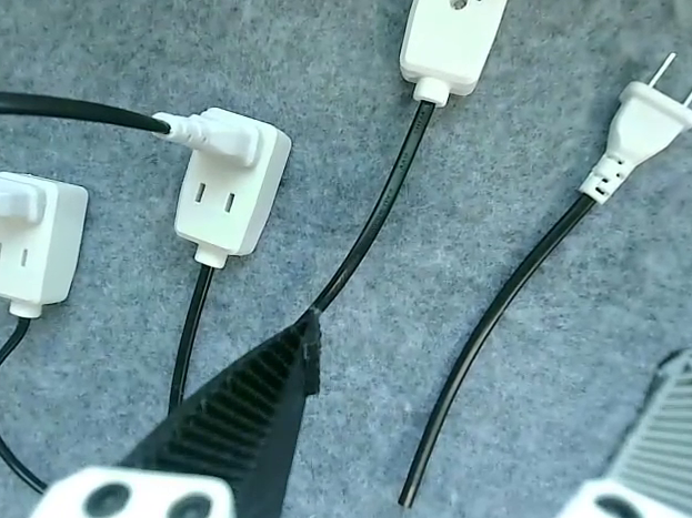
- What is the distance between the camera and point 23,435, in centimetres? Reply in plain English.
- 20.8 cm, roughly.
- dist the loose plug located at 645,119 to the grey carpet located at 124,62, in centimetres? Reply in plain English.
- Somewhere around 19.0 cm.
- The grey carpet located at 124,62 and the loose plug located at 645,119: which one is nearer to the camera? Reply in plain English.
- Should be the loose plug.
- Tell me: the empty socket located at 451,41 or point 159,209, which is nearer the camera? Reply in plain English.
- Going with the empty socket located at 451,41.
- Calculate the distance from point 64,78 to the empty socket located at 451,41. I need it in centimetres. Reply in plain English.
- Roughly 15.2 cm.
